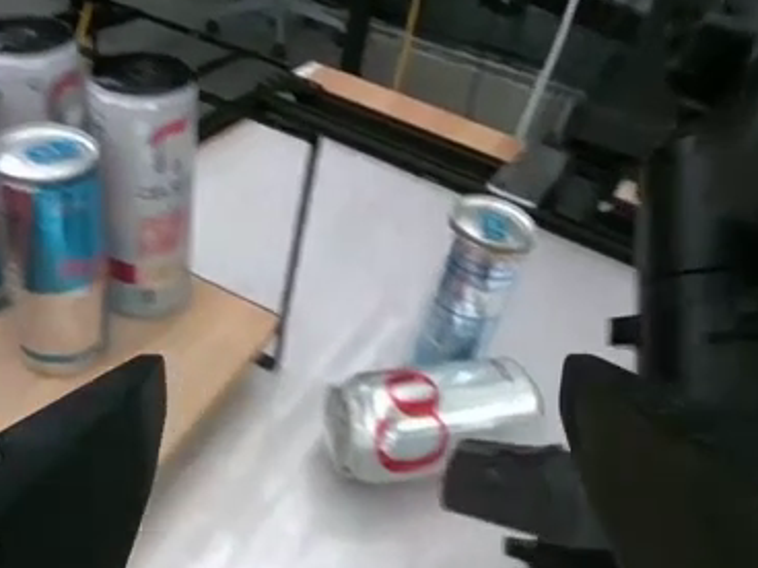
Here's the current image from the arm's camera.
**Question:** From the wrist camera view, is the slim can @ x=474, y=280 on the gripper's left side?
**Answer:** no

**Question:** What distance along the pointing axis separates the jaws from the slim can @ x=474, y=280, in centimetres? Leave out the unit.
**Answer:** 28.7

